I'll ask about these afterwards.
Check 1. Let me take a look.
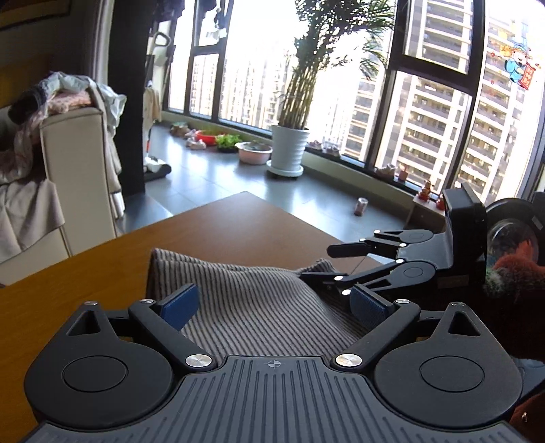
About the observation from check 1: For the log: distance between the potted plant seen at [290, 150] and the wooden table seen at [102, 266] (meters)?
1.83 m
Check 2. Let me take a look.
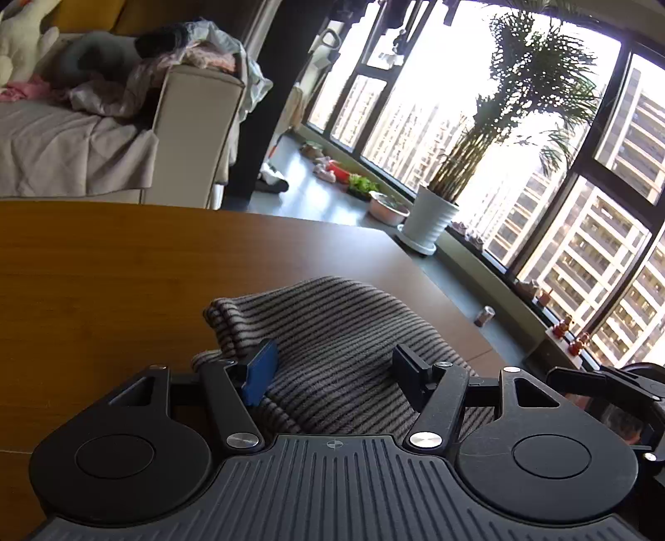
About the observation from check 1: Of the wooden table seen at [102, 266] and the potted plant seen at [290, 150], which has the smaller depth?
The wooden table
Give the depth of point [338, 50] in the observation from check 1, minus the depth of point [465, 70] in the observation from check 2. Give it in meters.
-0.36 m
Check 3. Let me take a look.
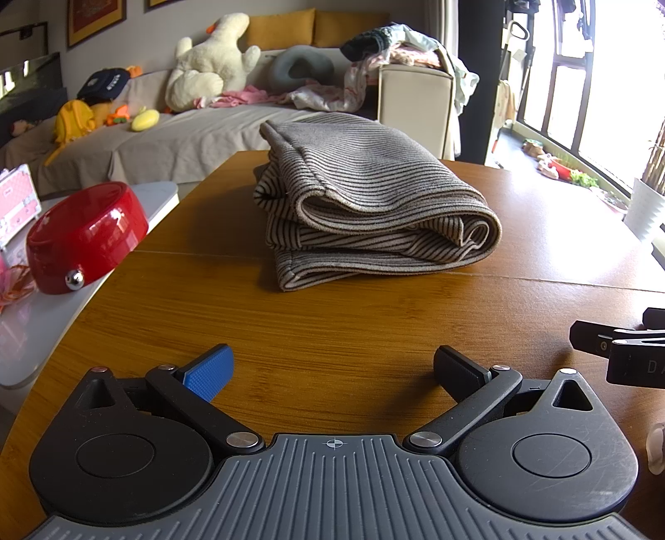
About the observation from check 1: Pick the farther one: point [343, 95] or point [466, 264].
Point [343, 95]
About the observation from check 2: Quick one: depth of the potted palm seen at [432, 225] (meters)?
1.95 m
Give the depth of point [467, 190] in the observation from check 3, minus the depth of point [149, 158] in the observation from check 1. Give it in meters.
-1.58 m
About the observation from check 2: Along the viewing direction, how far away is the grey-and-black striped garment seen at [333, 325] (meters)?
0.16 m
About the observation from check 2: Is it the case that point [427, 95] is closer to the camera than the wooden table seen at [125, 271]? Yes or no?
No
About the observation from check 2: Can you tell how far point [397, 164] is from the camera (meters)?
2.73 m
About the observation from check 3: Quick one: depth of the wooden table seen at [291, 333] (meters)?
0.17 m
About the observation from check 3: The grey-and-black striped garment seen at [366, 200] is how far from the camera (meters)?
0.19 m
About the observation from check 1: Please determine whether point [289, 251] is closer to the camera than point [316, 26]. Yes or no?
Yes
